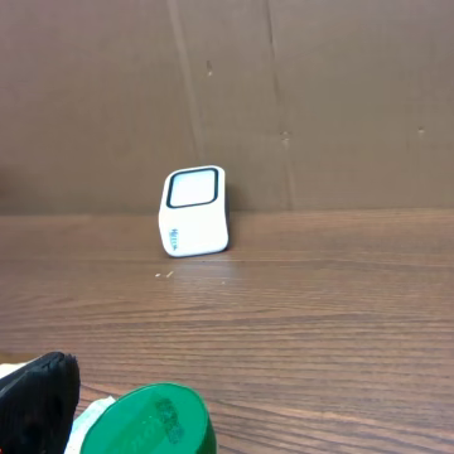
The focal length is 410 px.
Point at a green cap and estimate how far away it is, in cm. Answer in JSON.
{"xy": [155, 421], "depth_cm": 21.6}
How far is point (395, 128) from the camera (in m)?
0.561
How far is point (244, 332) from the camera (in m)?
0.400
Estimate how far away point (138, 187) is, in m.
0.723
